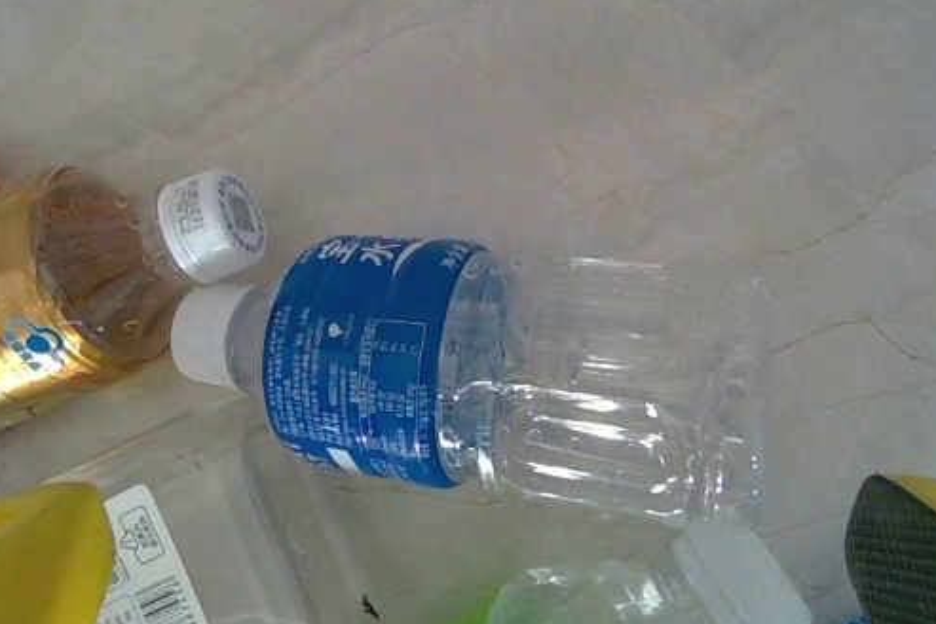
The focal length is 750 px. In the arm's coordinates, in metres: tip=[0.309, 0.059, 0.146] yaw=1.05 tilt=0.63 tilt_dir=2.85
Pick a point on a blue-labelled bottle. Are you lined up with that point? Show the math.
Blue-labelled bottle: pixel (441, 387)
Where the gripper would land if lowered straight down: (535, 443)
Gap right in the image ≈ -0.021 m
Gap up in the image ≈ 0.012 m
Image right, in the arm's axes = (cos(yaw), sin(yaw)) = (cos(1.05), sin(1.05)) = (0.498, 0.867)
Image up, in the arm's axes = (-sin(yaw), cos(yaw)) = (-0.867, 0.498)
Move = gap right × image right + gap up × image up = -0.021 × (0.498, 0.867) + 0.012 × (-0.867, 0.498) = (-0.021, -0.012) m
Target = tip + move = (0.309, 0.059) + (-0.021, -0.012) = (0.288, 0.047) m
Length of the move = √((-0.021)² + (-0.012)²) = 0.024 m
Lined up (within 0.02 m)? 0.024 ≥ 0.02, so no
